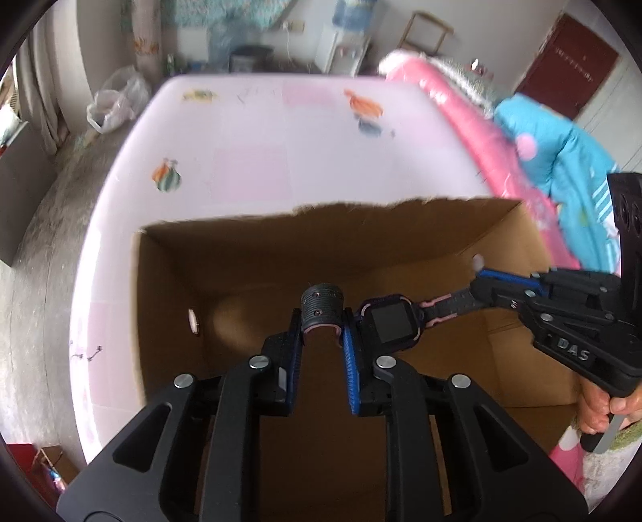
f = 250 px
Query: I want to know how far the watch located at column 392, row 322 is from the camera.
Options: 35 centimetres | 16 centimetres
Result: 16 centimetres
Query: Check if the open cardboard box located at column 169, row 304 is closer to camera than the surface at column 447, row 344.
Options: Yes | No
Result: Yes
Query: Depth estimate for the surface at column 389, row 368, please.
Options: 11 centimetres | 7 centimetres
Result: 7 centimetres
Query: Tell me how far into the scene the surface at column 341, row 351 sits, measured from the camera.
Options: 4 centimetres | 12 centimetres | 20 centimetres | 7 centimetres
Result: 20 centimetres
Query: Tell me the distance from the viewpoint to the surface at column 317, row 242.
Options: 24 centimetres | 15 centimetres | 10 centimetres
Result: 15 centimetres
Query: How far away does the surface at column 311, row 425 sit from the point where this was shot?
Options: 16 centimetres | 8 centimetres
Result: 16 centimetres
Query: Need depth of the surface at column 501, row 179 from the camera.
Options: 72 centimetres | 35 centimetres | 308 centimetres | 149 centimetres
Result: 35 centimetres
